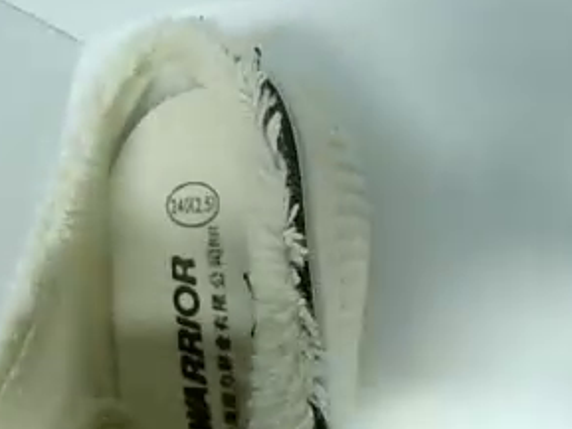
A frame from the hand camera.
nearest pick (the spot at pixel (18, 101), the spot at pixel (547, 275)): the spot at pixel (547, 275)
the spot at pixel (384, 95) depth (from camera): 12.7 cm
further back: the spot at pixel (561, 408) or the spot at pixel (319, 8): the spot at pixel (319, 8)
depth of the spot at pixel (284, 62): 13.5 cm
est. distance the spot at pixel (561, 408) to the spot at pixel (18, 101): 22.3 cm
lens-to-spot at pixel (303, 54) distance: 13.4 cm
